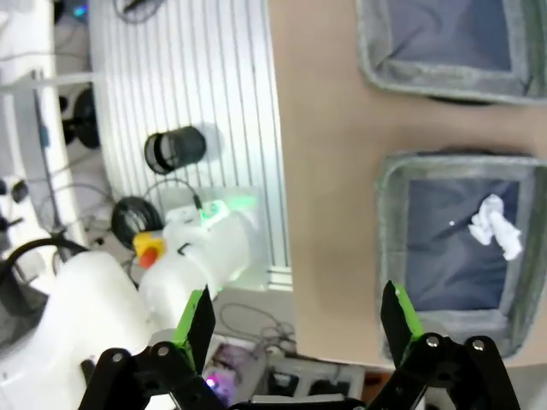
Operator: Any idea how far the spot at pixel (359, 325) is from the spot at pixel (10, 228)? Give it in millimetres. Use a full sentence.
Robot: distance from the spot at pixel (359, 325) to the spot at pixel (10, 228) is roughly 1157 mm
Operator: Any idea how far the spot at pixel (44, 363) is from the spot at pixel (120, 62)? Give it in millimetres. Use a full sentence.
Robot: distance from the spot at pixel (44, 363) to the spot at pixel (120, 62) is roughly 641 mm
Operator: Any idea how far the spot at pixel (389, 145) is from the spot at pixel (496, 272)? Give it in millimetres. Use a full sentence.
Robot: distance from the spot at pixel (389, 145) to the spot at pixel (496, 272) is roughly 241 mm
Operator: Please tell me the depth of the spot at pixel (359, 325) as seen from the camera. Give it in millimetres. Use a full sentence.
Robot: The distance from the camera to the spot at pixel (359, 325) is 473 mm.
